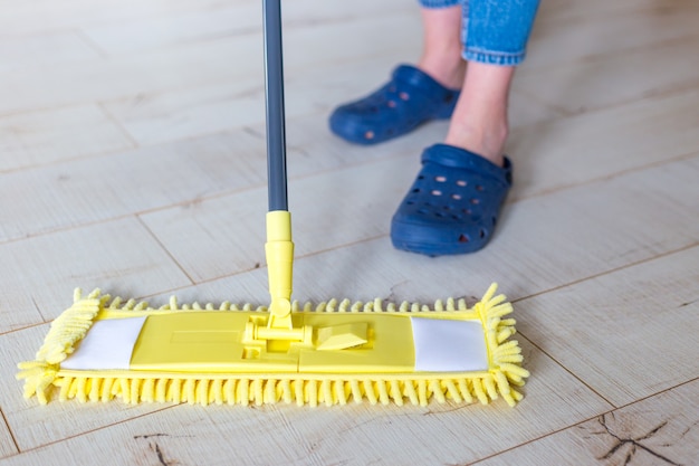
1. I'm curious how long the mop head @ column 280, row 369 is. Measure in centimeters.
About 47.3 centimeters
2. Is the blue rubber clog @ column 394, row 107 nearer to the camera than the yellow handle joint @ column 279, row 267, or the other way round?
The yellow handle joint
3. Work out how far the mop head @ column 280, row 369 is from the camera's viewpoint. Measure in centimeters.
About 128.7 centimeters
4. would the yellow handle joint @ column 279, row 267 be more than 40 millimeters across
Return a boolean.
False
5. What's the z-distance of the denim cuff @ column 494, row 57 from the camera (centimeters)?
About 164.0 centimeters
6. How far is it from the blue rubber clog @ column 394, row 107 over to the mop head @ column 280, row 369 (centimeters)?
About 65.9 centimeters
